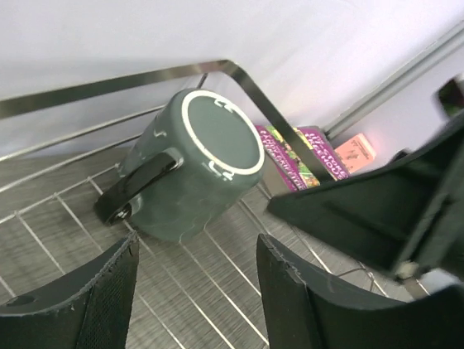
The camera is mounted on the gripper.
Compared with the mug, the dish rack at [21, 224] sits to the left in the photo.
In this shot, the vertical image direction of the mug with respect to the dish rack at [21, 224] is up.
